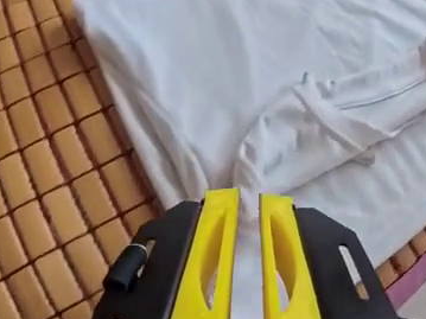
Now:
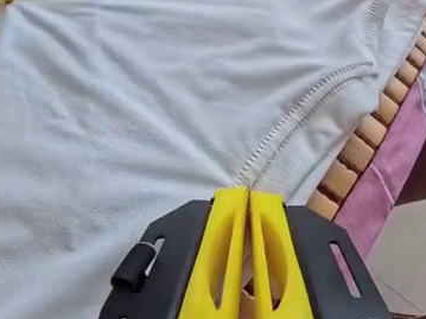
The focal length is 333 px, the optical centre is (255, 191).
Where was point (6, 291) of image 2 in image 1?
[307, 179]
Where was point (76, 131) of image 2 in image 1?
[359, 107]
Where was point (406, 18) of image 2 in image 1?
out of view
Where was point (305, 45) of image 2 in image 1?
out of view
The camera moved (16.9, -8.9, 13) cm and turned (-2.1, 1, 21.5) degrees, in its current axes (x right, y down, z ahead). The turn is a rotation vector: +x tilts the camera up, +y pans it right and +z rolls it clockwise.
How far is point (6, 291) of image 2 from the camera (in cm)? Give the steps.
Same point in image 1: (307, 179)
Lens distortion: too large to triangulate
Depth ≈ 15.0 cm
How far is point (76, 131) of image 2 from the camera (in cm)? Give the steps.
Same point in image 1: (359, 107)
Lens distortion: too large to triangulate
Depth ≈ 18.6 cm
